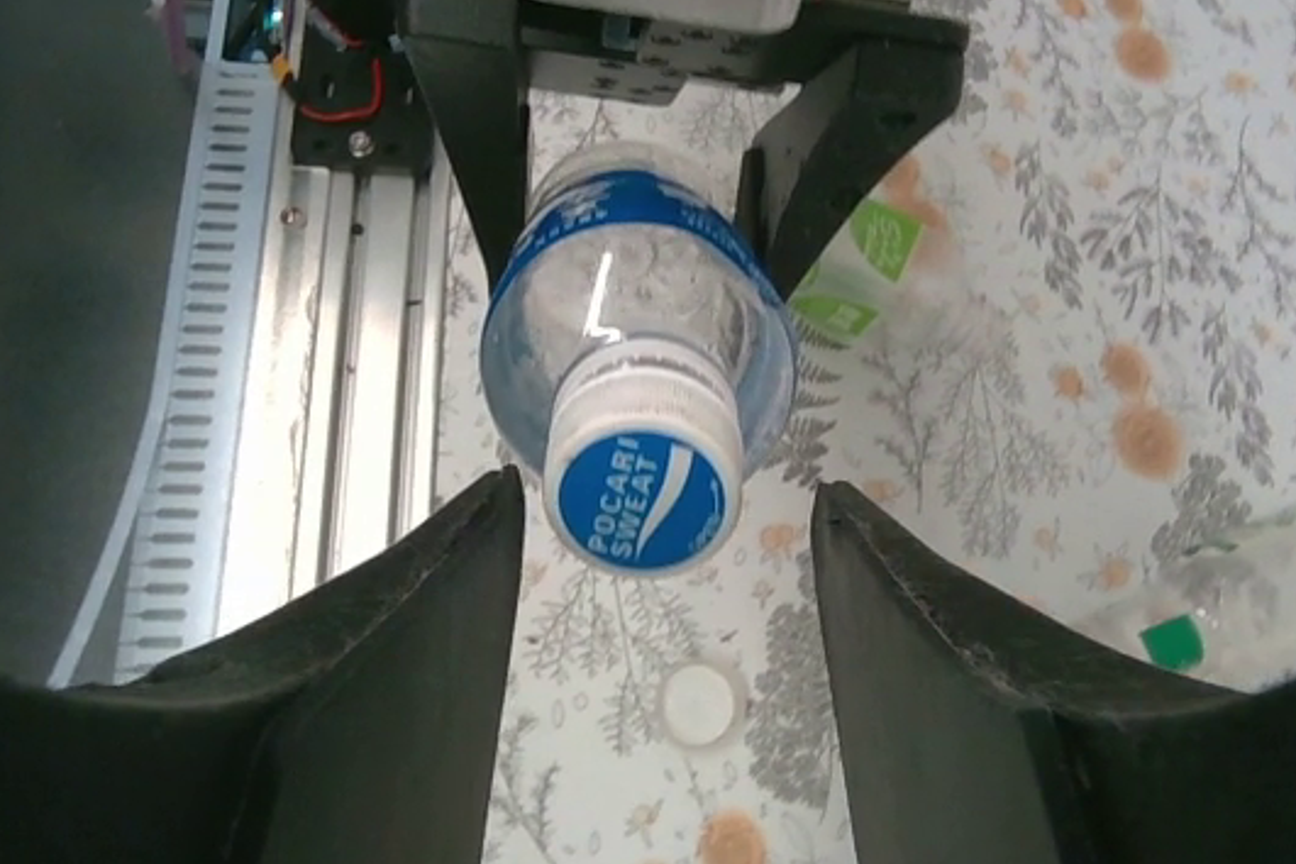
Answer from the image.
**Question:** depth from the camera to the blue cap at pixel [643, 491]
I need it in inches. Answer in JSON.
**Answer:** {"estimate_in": 5.6}

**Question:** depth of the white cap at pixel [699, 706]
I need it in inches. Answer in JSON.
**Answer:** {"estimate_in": 17.3}

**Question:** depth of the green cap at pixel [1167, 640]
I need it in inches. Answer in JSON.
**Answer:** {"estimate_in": 17.5}

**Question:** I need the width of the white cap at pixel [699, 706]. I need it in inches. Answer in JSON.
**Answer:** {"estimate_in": 1.5}

